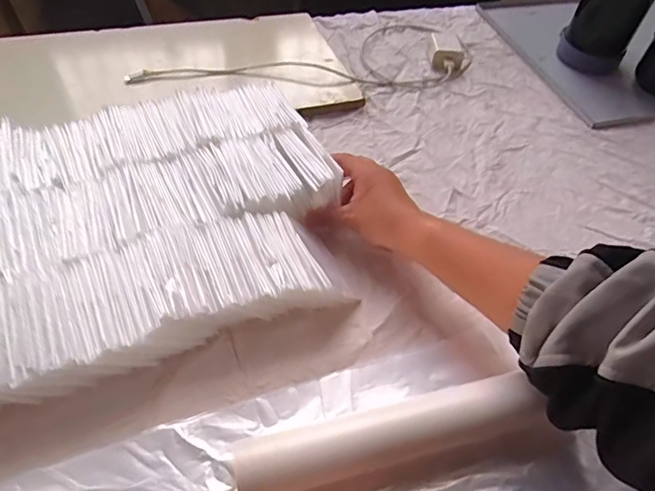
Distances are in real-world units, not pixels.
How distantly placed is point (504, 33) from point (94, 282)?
28.03 inches

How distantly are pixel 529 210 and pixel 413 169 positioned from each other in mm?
135

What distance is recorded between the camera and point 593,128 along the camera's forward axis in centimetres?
62.6

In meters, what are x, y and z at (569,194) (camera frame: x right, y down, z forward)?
(0.279, -0.059, 0.551)

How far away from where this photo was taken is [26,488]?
0.311 metres

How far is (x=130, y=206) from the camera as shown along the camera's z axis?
1.371 ft

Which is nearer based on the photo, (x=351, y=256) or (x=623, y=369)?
(x=623, y=369)

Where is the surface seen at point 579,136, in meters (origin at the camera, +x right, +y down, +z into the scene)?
(0.327, -0.142, 0.618)

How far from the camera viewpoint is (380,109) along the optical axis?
618mm

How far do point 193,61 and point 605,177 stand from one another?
5.468 feet

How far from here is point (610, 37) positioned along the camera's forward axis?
27.61 inches

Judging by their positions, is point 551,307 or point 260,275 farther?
point 260,275

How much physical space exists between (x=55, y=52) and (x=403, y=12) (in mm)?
1387

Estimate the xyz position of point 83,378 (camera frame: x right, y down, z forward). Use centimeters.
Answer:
(-17.3, 9.4, 33.8)

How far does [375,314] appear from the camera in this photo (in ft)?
1.399

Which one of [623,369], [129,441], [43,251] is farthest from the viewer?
[43,251]

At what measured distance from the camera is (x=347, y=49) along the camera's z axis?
701 millimetres

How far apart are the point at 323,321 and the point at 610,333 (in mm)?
221

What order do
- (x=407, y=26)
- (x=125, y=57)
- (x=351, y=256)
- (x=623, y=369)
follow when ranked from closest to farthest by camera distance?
1. (x=623, y=369)
2. (x=351, y=256)
3. (x=407, y=26)
4. (x=125, y=57)

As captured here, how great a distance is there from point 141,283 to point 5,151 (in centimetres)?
20.6

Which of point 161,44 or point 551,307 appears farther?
point 161,44

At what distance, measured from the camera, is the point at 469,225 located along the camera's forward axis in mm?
505

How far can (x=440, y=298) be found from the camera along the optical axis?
0.443 meters
